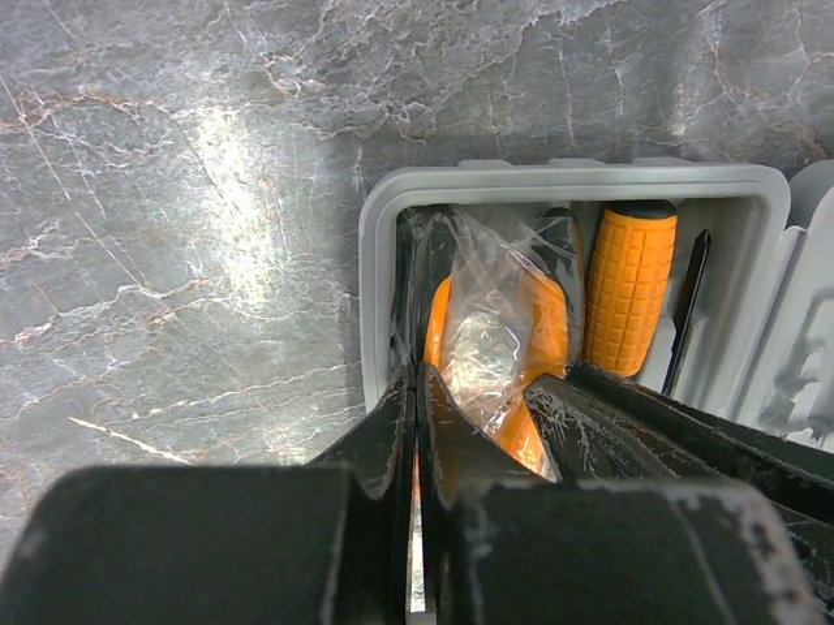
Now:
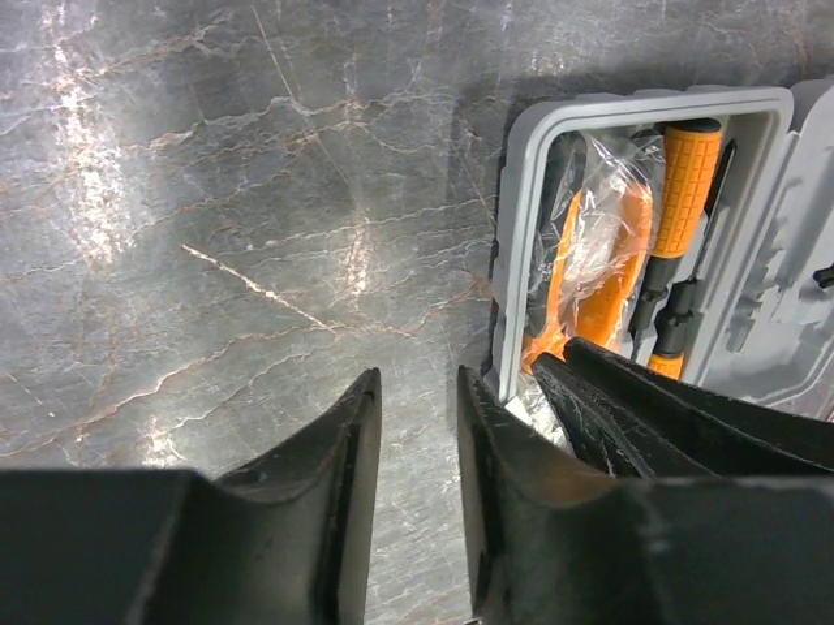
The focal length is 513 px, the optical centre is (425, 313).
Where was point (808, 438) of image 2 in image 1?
moved
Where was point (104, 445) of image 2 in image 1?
hidden
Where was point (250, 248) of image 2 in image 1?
[136, 416]
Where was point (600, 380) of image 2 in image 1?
moved
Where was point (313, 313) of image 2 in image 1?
hidden
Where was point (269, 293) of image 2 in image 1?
[166, 454]
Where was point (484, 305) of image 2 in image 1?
hidden
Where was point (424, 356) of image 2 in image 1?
hidden
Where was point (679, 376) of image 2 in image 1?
hidden
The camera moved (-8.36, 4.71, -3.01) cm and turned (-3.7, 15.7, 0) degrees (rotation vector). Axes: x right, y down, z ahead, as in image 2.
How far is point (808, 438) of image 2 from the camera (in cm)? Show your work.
In image 1: it moved, so can't triangulate
Estimated depth ≈ 13.0 cm
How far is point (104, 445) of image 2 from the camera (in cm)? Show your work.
In image 1: hidden, so can't triangulate
Estimated depth ≈ 19.2 cm
